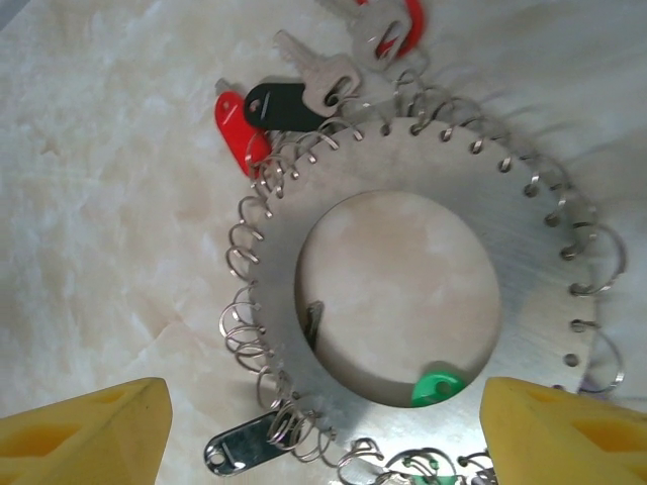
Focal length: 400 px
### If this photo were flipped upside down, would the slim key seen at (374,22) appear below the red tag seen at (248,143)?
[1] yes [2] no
[1]

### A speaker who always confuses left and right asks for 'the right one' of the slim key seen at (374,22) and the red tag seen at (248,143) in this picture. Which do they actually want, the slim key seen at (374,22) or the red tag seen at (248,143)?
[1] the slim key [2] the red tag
[2]

